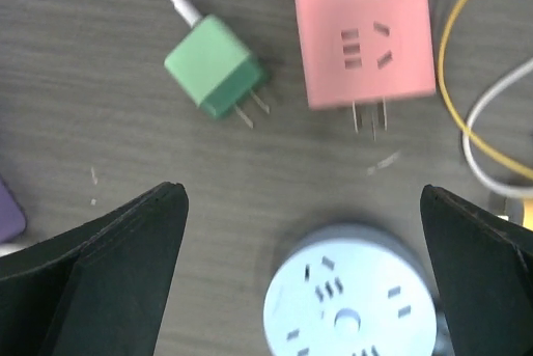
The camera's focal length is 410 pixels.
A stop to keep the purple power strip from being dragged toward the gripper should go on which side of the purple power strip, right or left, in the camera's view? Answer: right
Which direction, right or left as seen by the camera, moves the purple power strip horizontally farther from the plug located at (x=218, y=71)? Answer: left
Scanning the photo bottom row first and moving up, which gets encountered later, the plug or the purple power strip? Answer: the plug
